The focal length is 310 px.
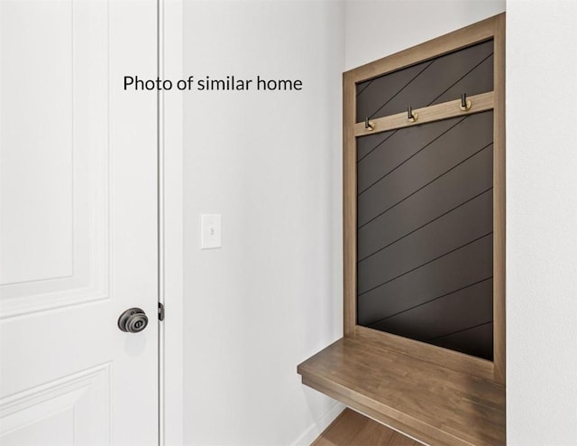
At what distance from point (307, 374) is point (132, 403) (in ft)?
2.60

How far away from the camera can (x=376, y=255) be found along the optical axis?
1.69 m

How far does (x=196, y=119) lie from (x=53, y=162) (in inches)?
16.6

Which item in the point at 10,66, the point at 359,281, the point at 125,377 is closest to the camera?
the point at 10,66

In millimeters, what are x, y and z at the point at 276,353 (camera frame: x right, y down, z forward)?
(-53, 569, 1344)

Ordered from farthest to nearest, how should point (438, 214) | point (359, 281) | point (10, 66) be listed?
point (359, 281), point (438, 214), point (10, 66)

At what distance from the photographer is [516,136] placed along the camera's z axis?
826 millimetres

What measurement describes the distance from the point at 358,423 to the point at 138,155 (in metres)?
1.70

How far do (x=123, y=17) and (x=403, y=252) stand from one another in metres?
1.48

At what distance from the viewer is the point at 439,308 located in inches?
58.5

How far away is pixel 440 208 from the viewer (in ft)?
4.85

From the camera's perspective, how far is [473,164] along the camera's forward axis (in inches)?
54.3

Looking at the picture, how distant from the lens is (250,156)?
1.20 metres

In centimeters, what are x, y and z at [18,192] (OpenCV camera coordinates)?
(-61, -7, 69)

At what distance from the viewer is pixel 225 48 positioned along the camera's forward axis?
109 cm

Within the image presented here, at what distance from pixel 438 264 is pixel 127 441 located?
55.0 inches

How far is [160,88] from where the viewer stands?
0.90m

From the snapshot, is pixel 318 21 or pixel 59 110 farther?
pixel 318 21

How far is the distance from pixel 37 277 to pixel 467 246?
1565 mm

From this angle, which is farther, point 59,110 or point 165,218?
point 165,218

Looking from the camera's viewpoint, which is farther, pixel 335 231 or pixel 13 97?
pixel 335 231

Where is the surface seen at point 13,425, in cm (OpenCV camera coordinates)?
(-63, 46, 70)

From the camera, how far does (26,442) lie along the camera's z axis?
2.36 feet
